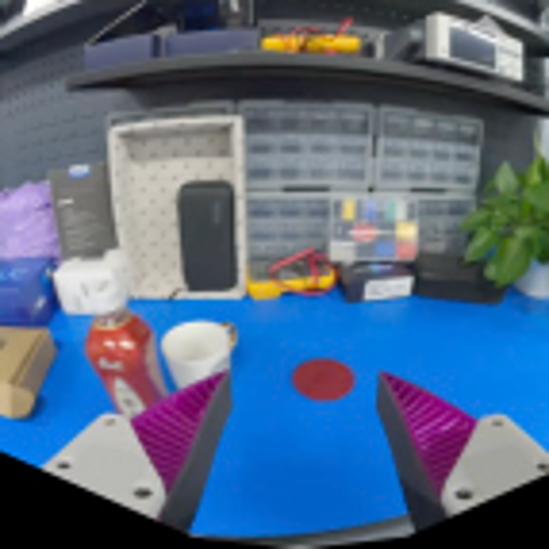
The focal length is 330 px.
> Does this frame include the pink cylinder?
no
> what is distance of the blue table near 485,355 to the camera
479 millimeters
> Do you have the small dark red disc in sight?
yes
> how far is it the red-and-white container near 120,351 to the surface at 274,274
450 millimeters
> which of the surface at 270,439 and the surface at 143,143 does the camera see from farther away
the surface at 143,143
